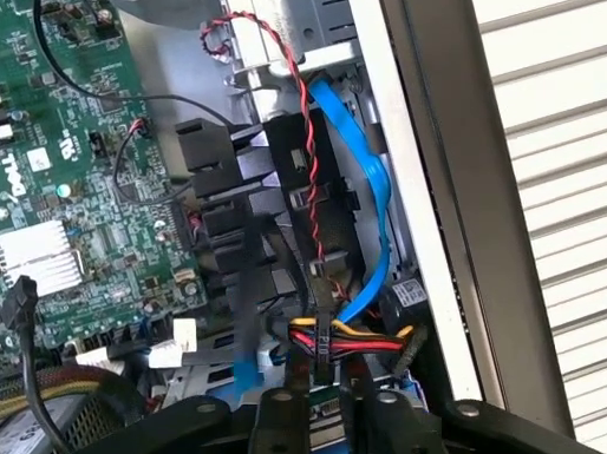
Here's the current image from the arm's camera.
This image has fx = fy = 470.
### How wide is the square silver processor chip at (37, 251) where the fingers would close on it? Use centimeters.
4.6

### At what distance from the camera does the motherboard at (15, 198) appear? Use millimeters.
298

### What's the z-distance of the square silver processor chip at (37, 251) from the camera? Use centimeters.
29.3

